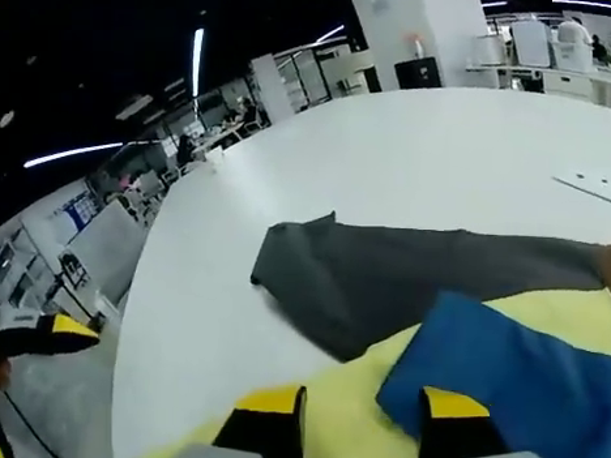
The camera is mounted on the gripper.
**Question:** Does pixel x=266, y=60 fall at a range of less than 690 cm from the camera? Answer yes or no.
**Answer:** Yes.

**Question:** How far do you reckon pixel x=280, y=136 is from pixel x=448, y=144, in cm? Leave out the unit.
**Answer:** 76.1

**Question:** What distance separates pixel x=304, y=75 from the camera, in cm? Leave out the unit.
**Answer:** 541.7

